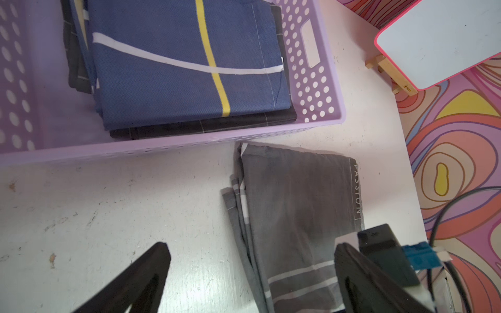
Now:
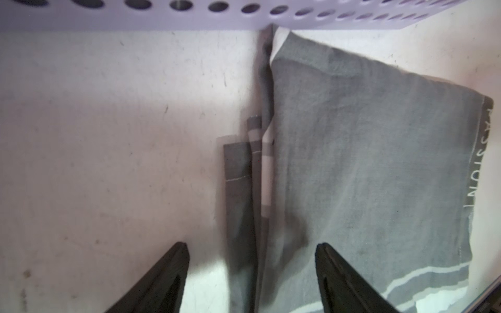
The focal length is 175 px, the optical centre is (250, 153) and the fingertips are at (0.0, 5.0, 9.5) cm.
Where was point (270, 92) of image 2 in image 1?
[242, 168]
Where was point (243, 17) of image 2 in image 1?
[225, 141]
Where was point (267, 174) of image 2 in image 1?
[244, 203]
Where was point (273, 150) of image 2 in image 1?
[245, 192]
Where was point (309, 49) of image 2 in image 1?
[256, 149]
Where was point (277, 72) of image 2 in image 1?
[244, 160]
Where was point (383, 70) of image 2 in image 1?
[290, 152]
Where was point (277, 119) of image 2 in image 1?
[245, 178]
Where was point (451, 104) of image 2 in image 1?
[330, 164]
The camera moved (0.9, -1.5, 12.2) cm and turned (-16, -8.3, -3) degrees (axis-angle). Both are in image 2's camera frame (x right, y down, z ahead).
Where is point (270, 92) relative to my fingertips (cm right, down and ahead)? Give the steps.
In image 1: (242, 168)
Lens distortion: small, but non-square pixels can throw off triangulation
Depth by eye: about 9.8 cm
Right of the camera: about 1.1 cm
Down from the camera: about -3.2 cm
From the fingertips = (right, down, depth) - fingertips = (1.1, -3.2, 9.8) - (0.0, 5.0, 9.5) = (1.1, -8.2, 0.3) cm
Would closing now pinch that exact spot? no
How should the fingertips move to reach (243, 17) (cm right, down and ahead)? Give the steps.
In image 1: (225, 141)
Lens distortion: small, but non-square pixels can throw off triangulation
Depth by eye: about 8.2 cm
Right of the camera: about -0.4 cm
Down from the camera: about -6.0 cm
From the fingertips = (right, down, depth) - fingertips = (-0.4, -6.0, 8.2) - (0.0, 5.0, 9.5) = (-0.4, -11.0, -1.3) cm
Would closing now pinch that exact spot? no
